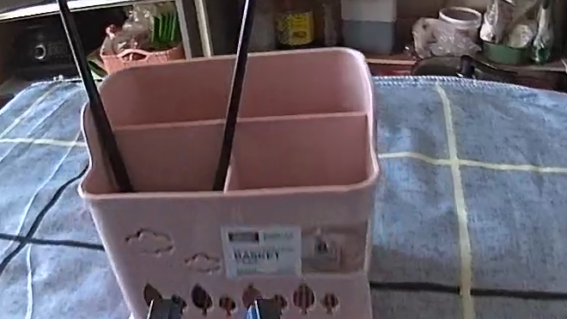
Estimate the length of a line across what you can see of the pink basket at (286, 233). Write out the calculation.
Physical span: about 13.6 cm
Edge pixels: (84, 199), (373, 199)
Apparent span = 373 - 84 = 289 px
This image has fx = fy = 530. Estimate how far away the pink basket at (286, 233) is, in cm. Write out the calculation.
Depth = focal length * physical span / apparent span = 530 * 13.6 / 289 = 24.9 cm
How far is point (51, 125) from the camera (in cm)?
59.0
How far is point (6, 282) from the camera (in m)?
0.37
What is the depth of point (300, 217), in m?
0.24
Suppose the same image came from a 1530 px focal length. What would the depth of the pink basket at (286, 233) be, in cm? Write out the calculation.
Depth = focal length * physical span / apparent span = 1530 * 13.6 / 289 = 72.0 cm
